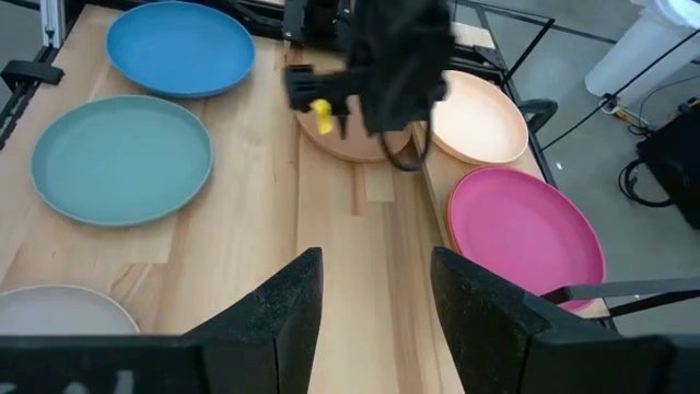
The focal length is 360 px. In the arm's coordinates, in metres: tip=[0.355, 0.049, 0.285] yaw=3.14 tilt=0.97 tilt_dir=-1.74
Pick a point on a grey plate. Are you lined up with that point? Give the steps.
Grey plate: pixel (55, 306)
Going straight down, the gripper lands at: (286, 380)
Offset right in the image ≈ -0.220 m
Offset up in the image ≈ 0.053 m
Image right, in the arm's axes = (cos(yaw), sin(yaw)) = (cos(3.14), sin(3.14)) = (-1.000, 0.002)
Image up, in the arm's axes = (-sin(yaw), cos(yaw)) = (-0.002, -1.000)
Move = offset right × image right + offset up × image up = -0.220 × (-1.000, 0.002) + 0.053 × (-0.002, -1.000) = (0.220, -0.053) m
New position = tip + move = (0.355, 0.049) + (0.220, -0.053) = (0.575, -0.004) m
Distance to move = √(0.220² + (-0.053)²) = 0.226 m
Lined up (within 0.02 m)? 0.226 ≥ 0.02, so no
